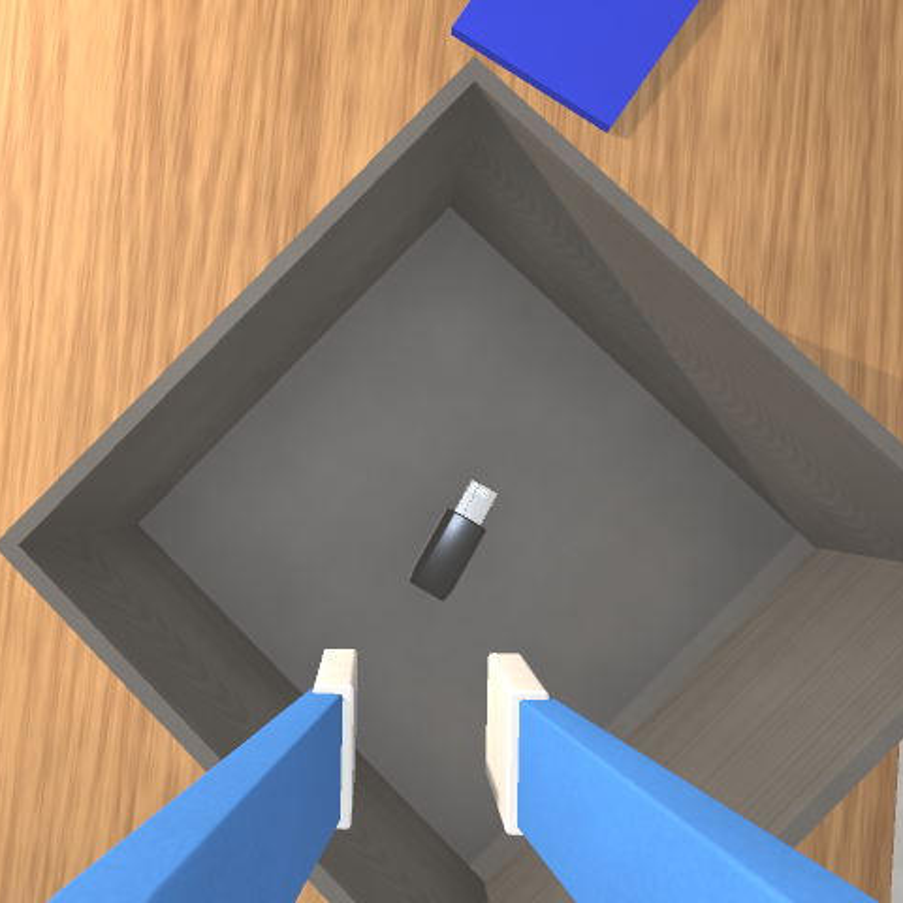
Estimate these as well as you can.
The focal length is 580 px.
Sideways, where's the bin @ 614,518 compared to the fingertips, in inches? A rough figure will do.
It comes to 4 in to the right.
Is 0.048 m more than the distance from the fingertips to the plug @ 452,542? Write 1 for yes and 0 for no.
0
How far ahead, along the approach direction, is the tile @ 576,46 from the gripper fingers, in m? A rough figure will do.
Around 0.14 m to go.
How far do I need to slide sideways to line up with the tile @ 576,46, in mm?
From here, 78 mm to the right.
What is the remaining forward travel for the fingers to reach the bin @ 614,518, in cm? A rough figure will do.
About 13 cm, forward only.
